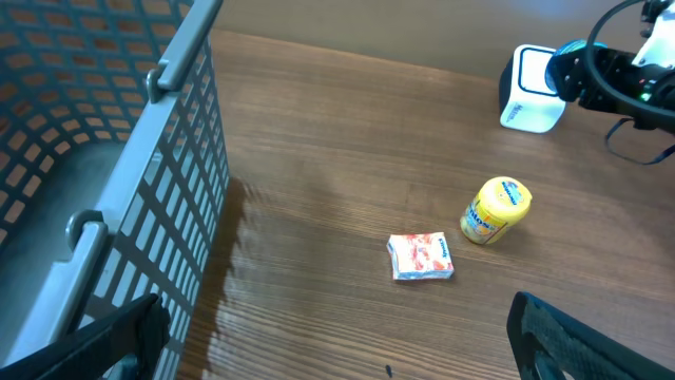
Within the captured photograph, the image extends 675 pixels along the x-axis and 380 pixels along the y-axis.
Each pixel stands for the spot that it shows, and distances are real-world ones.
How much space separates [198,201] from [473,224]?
1.090 ft

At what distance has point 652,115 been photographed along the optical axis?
0.354 metres

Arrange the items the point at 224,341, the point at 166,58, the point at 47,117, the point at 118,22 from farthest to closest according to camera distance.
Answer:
the point at 47,117
the point at 224,341
the point at 118,22
the point at 166,58

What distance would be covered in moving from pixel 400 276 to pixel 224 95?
41.9 centimetres

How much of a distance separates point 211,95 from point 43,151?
0.867 feet

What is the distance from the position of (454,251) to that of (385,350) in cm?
15.9

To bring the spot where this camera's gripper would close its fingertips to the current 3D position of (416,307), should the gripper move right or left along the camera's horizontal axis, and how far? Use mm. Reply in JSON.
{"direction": "right", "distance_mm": 96}

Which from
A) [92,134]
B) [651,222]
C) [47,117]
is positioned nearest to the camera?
[47,117]

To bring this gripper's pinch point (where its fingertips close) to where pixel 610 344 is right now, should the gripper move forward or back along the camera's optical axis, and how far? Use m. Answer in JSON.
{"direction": "back", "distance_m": 0.030}

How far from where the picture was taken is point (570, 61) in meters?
0.427

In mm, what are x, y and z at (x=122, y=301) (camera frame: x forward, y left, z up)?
(204, 130, -67)

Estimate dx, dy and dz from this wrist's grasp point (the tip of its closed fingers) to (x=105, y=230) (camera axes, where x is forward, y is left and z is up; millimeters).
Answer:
(57, 103, 16)

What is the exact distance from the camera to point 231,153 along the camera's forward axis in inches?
20.54

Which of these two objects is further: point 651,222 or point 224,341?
point 651,222

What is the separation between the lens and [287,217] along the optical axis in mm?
469

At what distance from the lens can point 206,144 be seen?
328 mm

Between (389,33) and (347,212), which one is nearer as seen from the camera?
(347,212)

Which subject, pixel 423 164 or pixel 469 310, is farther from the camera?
pixel 423 164

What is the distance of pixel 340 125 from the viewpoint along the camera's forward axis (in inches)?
22.29

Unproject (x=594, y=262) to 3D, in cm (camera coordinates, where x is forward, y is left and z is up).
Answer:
(46.1, -34.9, -9.8)

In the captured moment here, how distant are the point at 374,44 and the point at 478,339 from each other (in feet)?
1.763

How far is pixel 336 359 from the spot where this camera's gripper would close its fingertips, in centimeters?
32.3

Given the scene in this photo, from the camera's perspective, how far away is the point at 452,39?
62.4 centimetres

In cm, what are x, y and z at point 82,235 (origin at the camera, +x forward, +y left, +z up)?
(14.8, 11.1, -2.0)

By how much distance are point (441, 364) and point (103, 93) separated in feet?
1.655

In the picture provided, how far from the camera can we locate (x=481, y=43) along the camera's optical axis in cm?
61.8

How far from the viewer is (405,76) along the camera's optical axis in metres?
0.642
